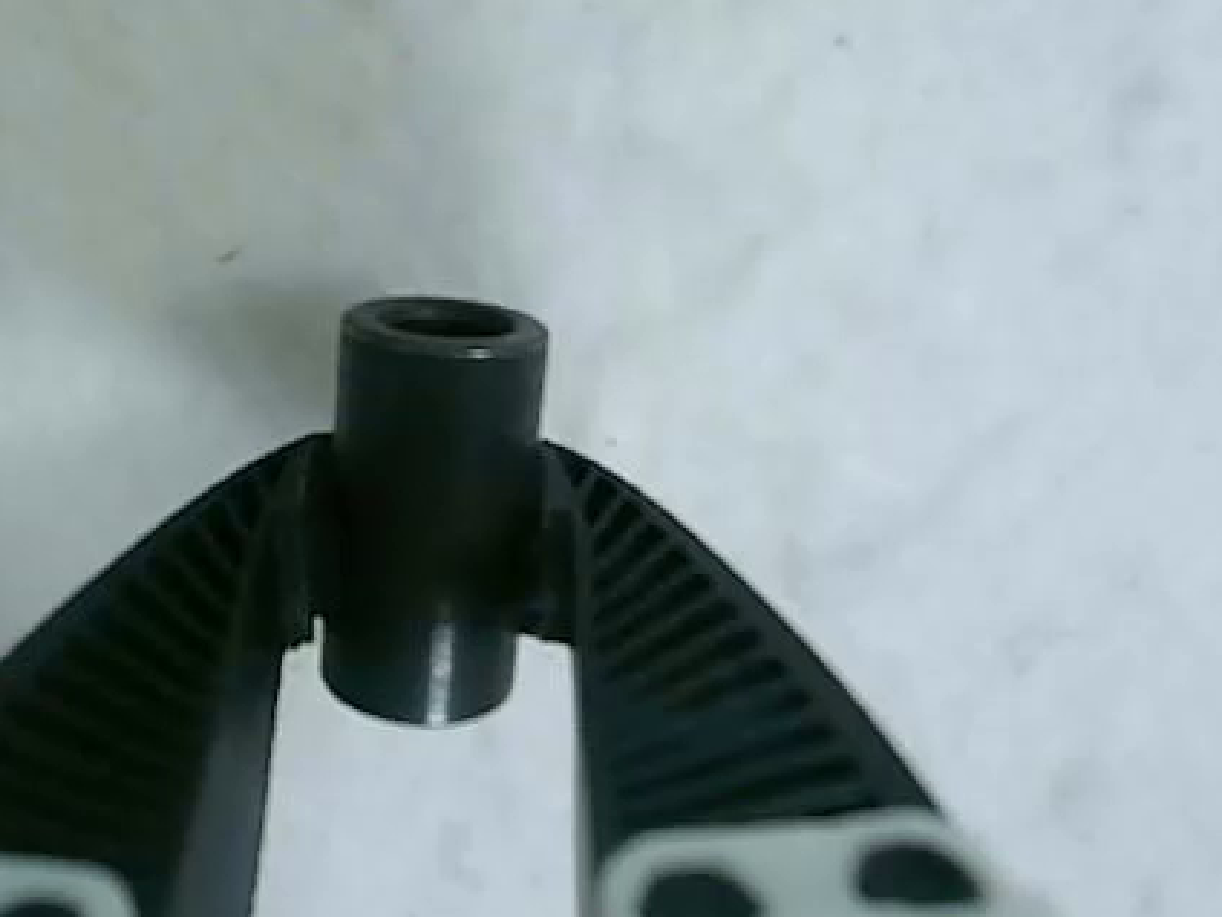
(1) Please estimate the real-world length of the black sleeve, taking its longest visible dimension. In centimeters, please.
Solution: 4.1 cm
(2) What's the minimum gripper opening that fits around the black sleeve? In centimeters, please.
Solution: 2.2 cm
